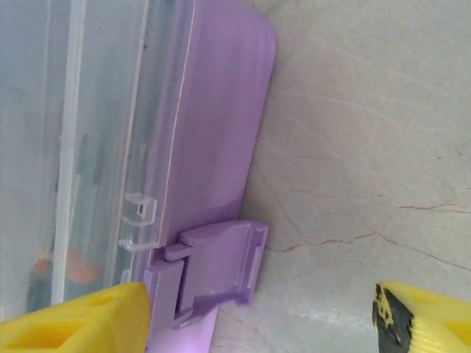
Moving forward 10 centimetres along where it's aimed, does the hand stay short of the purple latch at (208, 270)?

no

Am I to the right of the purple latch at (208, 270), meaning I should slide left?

yes

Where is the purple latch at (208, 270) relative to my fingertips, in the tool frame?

left by 2.3 centimetres; down by 3.8 centimetres; forward by 5.3 centimetres

